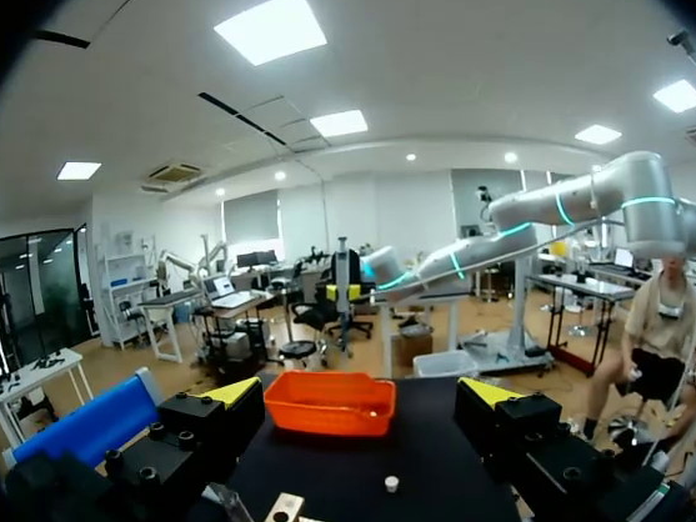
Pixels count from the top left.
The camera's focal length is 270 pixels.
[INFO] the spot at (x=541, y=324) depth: 266 cm
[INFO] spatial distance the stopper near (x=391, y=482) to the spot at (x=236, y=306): 198 cm
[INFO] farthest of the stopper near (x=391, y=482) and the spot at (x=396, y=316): the spot at (x=396, y=316)
